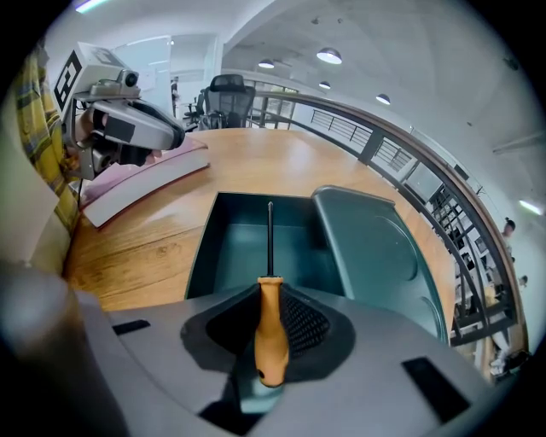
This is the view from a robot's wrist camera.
the open dark-green container at x=231, y=255 depth (from camera): 6 inches
d(the open dark-green container at x=231, y=255, the orange-handled screwdriver at x=271, y=333): 4 inches
camera-to-orange-handled screwdriver at x=271, y=333 distance: 4 inches
